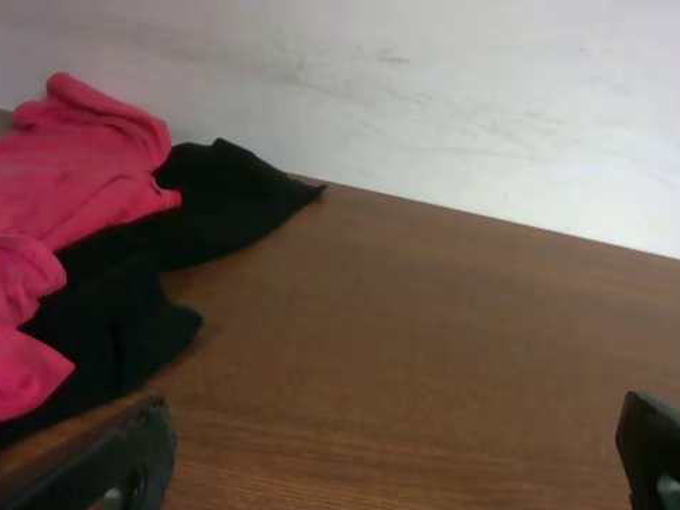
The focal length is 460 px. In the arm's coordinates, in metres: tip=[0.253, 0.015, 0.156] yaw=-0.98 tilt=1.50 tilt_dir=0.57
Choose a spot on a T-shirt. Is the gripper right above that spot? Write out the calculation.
T-shirt: pixel (31, 199)
Spot straight below the gripper: below the image
Gap right in the image ≈ -0.275 m
Gap up in the image ≈ 0.275 m
Image right, in the arm's axes = (cos(yaw), sin(yaw)) = (cos(-0.98), sin(-0.98)) = (0.557, -0.830)
Image up, in the arm's axes = (-sin(yaw), cos(yaw)) = (0.830, 0.557)
Move = gap right * image right + gap up * image up = -0.275 * (0.557, -0.830) + 0.275 * (0.830, 0.557) = (0.075, 0.381) m
New position = tip + move = (0.253, 0.015) + (0.075, 0.381) = (0.328, 0.396) m
Length of the move = sqrt(0.075^2 + 0.381^2) = 0.388 m
Lined up (within 0.02 m)? 0.388 >= 0.02, so no
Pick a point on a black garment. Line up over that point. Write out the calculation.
Black garment: pixel (156, 264)
Spot straight below the gripper: below the image
Gap right in the image ≈ -0.164 m
Gap up in the image ≈ 0.247 m
Image right, in the arm's axes = (cos(yaw), sin(yaw)) = (cos(-0.98), sin(-0.98)) = (0.557, -0.830)
Image up, in the arm's axes = (-sin(yaw), cos(yaw)) = (0.830, 0.557)
Move = gap right * image right + gap up * image up = -0.164 * (0.557, -0.830) + 0.247 * (0.830, 0.557) = (0.114, 0.274) m
New position = tip + move = (0.253, 0.015) + (0.114, 0.274) = (0.367, 0.289) m
Length of the move = sqrt(0.114^2 + 0.274^2) = 0.297 m
Lined up before moving (within 0.02 m)? 0.297 >= 0.02, so no
